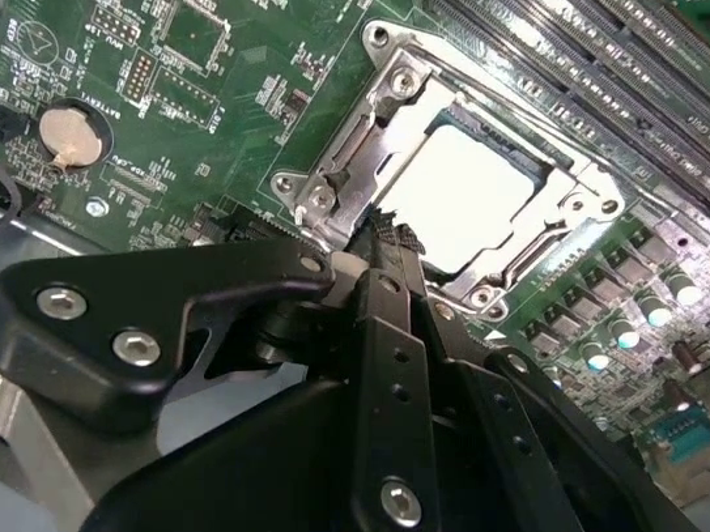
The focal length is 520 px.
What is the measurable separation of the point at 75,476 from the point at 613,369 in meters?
0.21

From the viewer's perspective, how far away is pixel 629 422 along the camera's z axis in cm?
23.3

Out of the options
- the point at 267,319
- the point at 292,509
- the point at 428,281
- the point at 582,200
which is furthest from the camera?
the point at 428,281

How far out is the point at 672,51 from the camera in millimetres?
145

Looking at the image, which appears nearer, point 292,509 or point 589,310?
point 292,509

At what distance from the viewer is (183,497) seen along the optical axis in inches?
2.28

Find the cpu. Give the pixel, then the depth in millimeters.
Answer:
(460, 194), 167 millimeters

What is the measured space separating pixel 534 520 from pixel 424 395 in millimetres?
24

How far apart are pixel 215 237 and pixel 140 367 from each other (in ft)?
0.35

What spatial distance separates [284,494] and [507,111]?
0.13 metres

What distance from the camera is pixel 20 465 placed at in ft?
0.24

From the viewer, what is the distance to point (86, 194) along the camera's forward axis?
0.18 metres

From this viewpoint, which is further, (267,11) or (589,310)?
(589,310)

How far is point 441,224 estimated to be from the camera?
0.17 metres

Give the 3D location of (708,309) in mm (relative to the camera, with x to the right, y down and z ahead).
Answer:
(134, 16, 196)

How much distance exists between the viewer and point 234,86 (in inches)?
6.29

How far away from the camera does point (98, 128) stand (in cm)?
16.4

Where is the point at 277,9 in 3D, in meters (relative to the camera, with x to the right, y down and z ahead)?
(-0.022, -0.072, 0.147)
